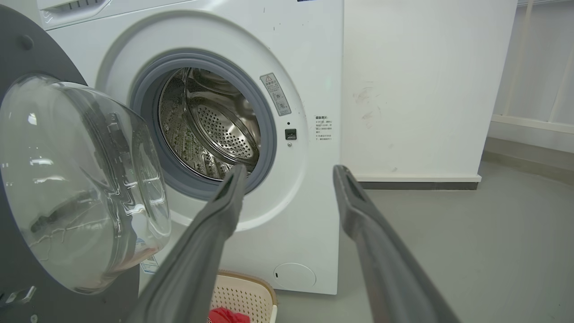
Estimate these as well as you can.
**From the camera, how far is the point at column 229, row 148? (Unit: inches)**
approximately 35.5 inches

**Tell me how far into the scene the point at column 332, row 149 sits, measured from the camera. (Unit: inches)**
approximately 16.9 inches

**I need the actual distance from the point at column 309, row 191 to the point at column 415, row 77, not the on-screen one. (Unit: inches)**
approximately 28.7 inches

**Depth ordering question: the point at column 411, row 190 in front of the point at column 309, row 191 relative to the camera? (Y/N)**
N

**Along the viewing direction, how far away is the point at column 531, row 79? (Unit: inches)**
approximately 43.4 inches

